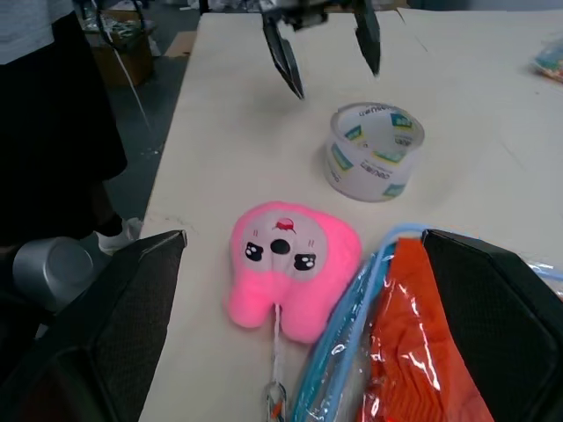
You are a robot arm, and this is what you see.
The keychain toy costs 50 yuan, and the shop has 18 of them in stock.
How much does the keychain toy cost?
50 yuan
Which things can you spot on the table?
I can see a pink plush toy with a metal clasp, a roll of clear tape, a blue item in clear packaging, and a red-orange cloth-like item in clear plastic.
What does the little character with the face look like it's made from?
It seems to be made of soft, fuzzy plush fabric.
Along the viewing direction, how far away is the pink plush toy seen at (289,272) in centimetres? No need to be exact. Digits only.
23
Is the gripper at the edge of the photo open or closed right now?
The gripper is open, with its two dark fingers spread wide apart.
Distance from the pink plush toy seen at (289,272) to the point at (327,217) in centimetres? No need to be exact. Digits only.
5
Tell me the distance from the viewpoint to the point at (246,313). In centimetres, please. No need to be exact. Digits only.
23
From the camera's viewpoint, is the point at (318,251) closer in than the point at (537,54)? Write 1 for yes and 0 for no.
1
